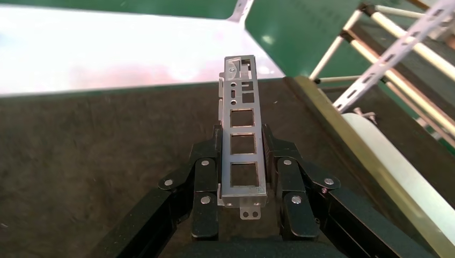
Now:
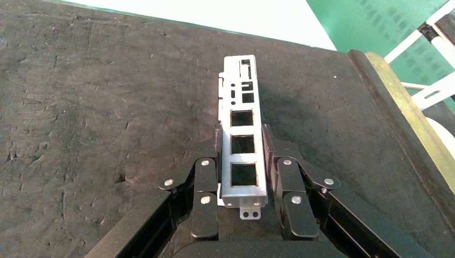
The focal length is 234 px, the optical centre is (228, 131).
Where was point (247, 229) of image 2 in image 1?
[235, 229]
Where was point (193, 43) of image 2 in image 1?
[168, 104]
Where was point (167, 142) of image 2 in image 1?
hidden
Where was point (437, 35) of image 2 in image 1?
[353, 38]
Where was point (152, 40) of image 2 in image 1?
[137, 109]
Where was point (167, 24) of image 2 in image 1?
[144, 94]
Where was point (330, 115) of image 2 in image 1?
[276, 133]
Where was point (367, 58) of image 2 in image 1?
[296, 81]
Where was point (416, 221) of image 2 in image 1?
hidden
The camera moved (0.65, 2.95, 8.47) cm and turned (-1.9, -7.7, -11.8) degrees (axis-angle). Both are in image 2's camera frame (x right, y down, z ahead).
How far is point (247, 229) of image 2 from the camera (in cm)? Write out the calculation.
Same point in image 1: (235, 229)
Lens distortion: small
With the camera's turn undone = (235, 229) rotated by (1.9, 7.7, 11.8) degrees = (247, 223)
Shift in y = 223 − 229 = -6 px, too small to triangulate
Depth ≈ 17.2 cm
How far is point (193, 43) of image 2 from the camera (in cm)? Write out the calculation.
Same point in image 1: (168, 104)
Lens distortion: small
With the camera's turn undone = (168, 104) rotated by (1.9, 7.7, 11.8) degrees = (208, 89)
Shift in y = 89 − 43 = 46 px
Pixels from centre = 89 − 131 = -42 px
Depth = (focal length × move down − pixels from centre × move ahead) ÷ shift = (234 × 2.95 − (-42) × 8.47) ÷ 46 = (690.3 − (-355.74)) ÷ 46 = 1046.04 ÷ 46 = 22.7 cm
